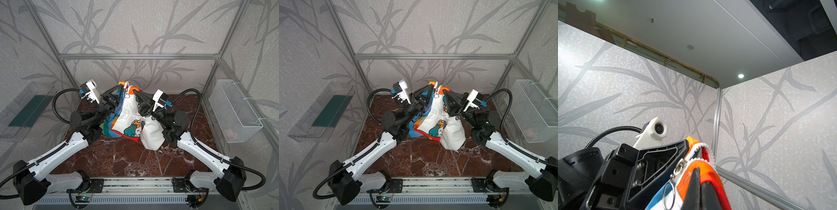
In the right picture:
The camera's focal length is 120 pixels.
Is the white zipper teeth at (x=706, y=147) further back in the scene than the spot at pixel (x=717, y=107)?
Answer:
No
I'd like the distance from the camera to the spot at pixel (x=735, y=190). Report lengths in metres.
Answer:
I'd estimate 0.658 metres.
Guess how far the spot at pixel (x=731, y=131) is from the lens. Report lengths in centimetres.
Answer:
About 77.7 centimetres from the camera.
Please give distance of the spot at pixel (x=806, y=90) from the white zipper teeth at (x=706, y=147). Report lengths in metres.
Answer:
0.592 metres or so.
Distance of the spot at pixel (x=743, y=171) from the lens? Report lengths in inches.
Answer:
It's 25.5 inches away.
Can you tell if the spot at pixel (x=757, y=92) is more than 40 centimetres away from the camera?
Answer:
Yes
